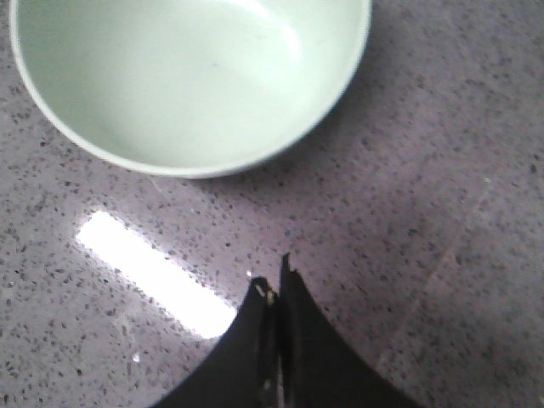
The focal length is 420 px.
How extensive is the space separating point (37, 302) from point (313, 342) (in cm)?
16.1

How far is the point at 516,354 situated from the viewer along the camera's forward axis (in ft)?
0.581

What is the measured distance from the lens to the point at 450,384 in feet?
0.577

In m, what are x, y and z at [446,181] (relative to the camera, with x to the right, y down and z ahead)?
(0.082, -0.006, 0.194)

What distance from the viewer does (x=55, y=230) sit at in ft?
0.650

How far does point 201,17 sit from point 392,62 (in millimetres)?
98

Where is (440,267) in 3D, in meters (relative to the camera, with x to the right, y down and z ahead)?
(0.076, 0.032, 0.186)

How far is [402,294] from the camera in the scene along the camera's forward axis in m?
0.184

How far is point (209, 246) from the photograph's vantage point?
19.3cm

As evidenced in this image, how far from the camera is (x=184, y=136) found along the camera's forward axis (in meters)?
0.198

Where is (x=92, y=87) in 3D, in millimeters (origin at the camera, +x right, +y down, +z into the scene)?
(-78, -47, 187)

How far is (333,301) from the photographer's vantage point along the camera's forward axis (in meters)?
0.185

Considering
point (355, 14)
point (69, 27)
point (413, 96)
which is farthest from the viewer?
point (413, 96)

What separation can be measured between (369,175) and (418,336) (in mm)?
73

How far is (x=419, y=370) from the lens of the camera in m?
0.178

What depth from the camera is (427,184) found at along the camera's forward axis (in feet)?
0.636

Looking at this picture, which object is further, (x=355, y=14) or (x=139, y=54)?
(x=139, y=54)

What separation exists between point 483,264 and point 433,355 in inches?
1.78

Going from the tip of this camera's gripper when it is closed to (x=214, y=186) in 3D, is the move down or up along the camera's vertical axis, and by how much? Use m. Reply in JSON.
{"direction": "up", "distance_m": 0.036}

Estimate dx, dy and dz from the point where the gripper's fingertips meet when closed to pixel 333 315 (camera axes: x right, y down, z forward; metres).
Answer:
(0.025, 0.021, 0.067)

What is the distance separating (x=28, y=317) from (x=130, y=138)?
93 mm

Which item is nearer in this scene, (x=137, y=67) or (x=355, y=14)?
(x=355, y=14)

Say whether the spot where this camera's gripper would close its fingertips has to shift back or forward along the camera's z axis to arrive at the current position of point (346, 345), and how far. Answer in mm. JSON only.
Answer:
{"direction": "back", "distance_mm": 38}

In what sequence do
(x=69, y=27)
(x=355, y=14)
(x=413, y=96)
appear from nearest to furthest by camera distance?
(x=355, y=14)
(x=69, y=27)
(x=413, y=96)

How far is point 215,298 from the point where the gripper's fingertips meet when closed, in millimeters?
78

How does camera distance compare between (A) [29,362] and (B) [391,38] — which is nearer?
(A) [29,362]

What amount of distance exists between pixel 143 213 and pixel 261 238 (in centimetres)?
5.7
